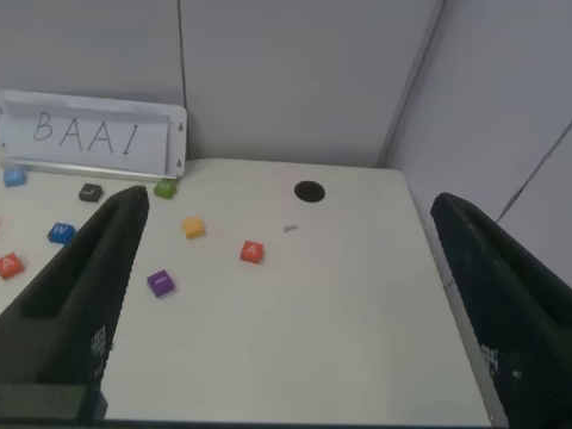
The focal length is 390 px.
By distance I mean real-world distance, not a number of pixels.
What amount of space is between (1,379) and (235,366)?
1.532 feet

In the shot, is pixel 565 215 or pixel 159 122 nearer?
pixel 565 215

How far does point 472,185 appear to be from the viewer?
1.960 ft

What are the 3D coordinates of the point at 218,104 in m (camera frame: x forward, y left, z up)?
(0.713, 0.126, 0.204)

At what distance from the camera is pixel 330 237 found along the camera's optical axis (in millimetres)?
668

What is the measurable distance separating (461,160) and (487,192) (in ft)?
0.269

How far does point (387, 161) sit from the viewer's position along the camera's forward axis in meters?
0.852

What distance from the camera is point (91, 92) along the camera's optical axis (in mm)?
669

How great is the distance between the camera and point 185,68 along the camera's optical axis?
657mm

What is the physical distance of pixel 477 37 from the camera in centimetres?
58.6

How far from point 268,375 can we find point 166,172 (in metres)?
0.400

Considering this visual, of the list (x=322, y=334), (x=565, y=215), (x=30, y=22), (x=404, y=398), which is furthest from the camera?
(x=30, y=22)

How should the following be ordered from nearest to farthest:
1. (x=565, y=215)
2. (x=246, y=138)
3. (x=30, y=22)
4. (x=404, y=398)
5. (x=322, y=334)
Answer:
(x=565, y=215) < (x=404, y=398) < (x=322, y=334) < (x=30, y=22) < (x=246, y=138)

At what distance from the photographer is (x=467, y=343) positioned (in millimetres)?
582

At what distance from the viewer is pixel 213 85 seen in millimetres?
685

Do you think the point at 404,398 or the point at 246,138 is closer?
the point at 404,398

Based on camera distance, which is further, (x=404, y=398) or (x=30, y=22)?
(x=30, y=22)

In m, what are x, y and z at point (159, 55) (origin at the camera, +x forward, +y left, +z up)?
(0.637, 0.214, 0.267)

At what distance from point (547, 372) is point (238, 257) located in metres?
0.550

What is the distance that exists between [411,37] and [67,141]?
0.627 m

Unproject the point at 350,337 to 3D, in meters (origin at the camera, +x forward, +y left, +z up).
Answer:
(0.545, -0.090, -0.172)

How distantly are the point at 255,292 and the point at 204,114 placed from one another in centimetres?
35.7

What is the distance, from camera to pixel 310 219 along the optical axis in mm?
690
